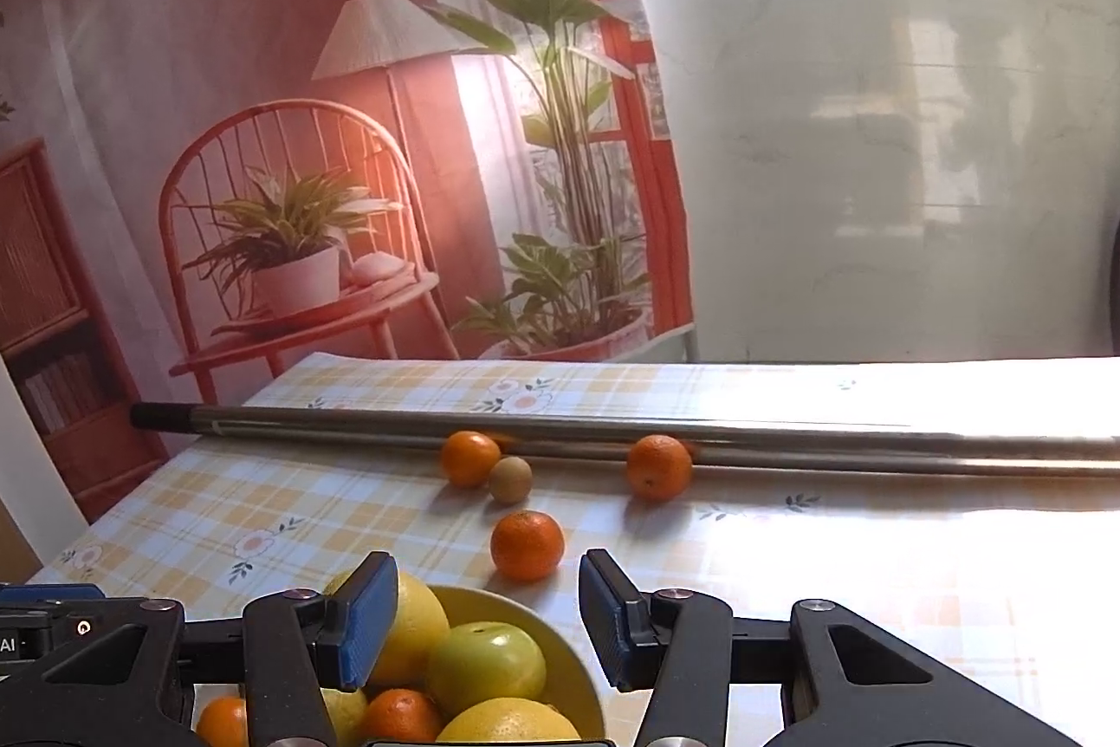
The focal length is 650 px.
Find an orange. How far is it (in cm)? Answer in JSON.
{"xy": [525, 543], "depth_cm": 31.9}
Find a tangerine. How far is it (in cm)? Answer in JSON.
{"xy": [467, 454], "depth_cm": 40.7}
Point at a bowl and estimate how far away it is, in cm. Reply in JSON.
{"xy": [572, 692], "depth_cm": 23.3}
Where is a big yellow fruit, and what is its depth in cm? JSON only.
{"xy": [501, 719], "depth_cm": 19.7}
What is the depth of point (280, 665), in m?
0.075
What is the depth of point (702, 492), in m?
0.358
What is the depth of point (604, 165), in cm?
106.5
